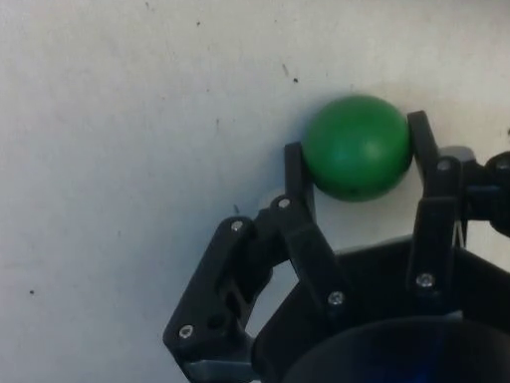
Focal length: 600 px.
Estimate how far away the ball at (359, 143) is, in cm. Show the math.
Physical span ≈ 4.1 cm
Endpoints: (359, 95), (359, 200)
Apparent span = 200 - 95 = 105 px
Distance from the camera = focal length * physical span / apparent span = 600 * 4.1 / 105 = 23.4 cm
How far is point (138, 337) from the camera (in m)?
0.327
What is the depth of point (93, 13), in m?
0.229
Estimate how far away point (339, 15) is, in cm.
23.3
